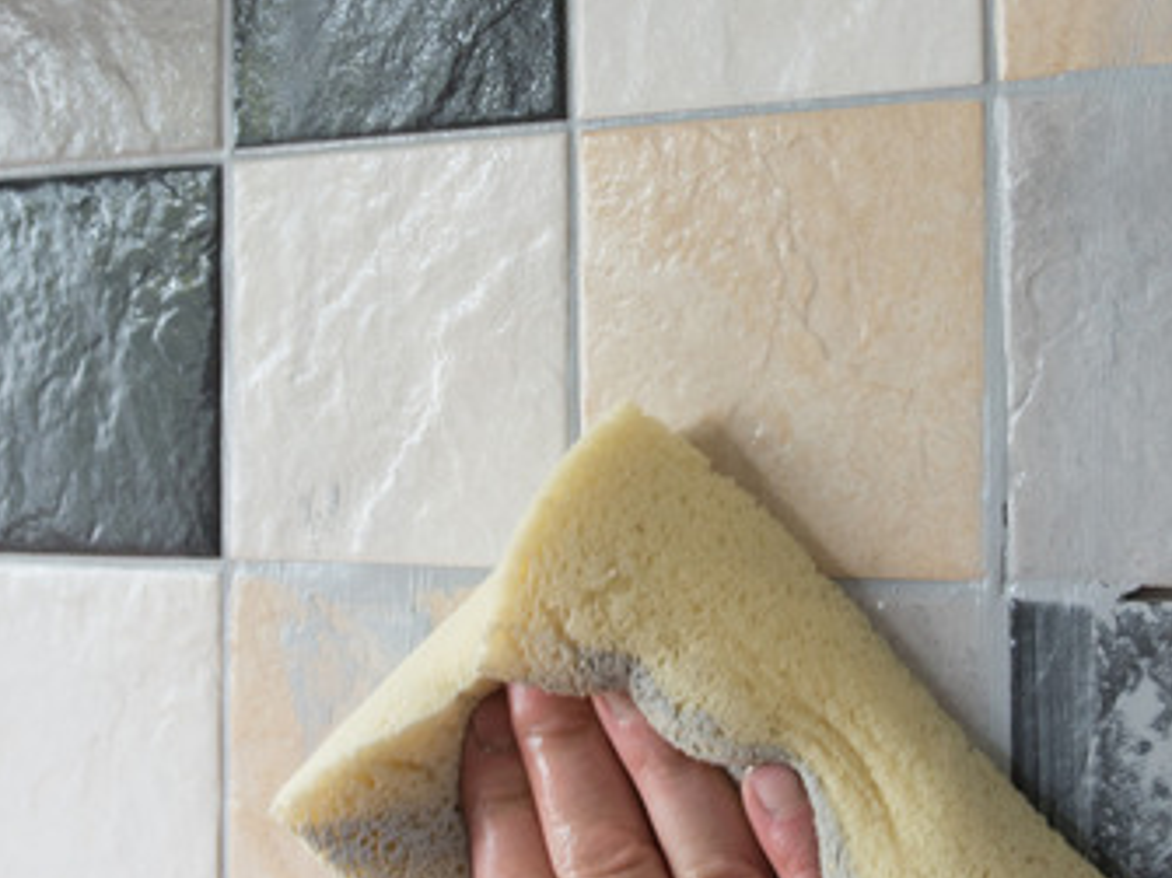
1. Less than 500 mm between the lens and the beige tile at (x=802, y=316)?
Yes.
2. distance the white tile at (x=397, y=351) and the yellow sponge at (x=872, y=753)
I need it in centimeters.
The distance is about 15.2 cm.
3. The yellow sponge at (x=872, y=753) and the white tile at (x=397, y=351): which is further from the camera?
It would be the white tile.
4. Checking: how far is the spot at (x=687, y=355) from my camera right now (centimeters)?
38.4 cm from the camera.
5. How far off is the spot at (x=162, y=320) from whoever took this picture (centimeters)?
The camera is 43.6 cm from the spot at (x=162, y=320).
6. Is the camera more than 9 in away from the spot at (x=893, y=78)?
Yes.
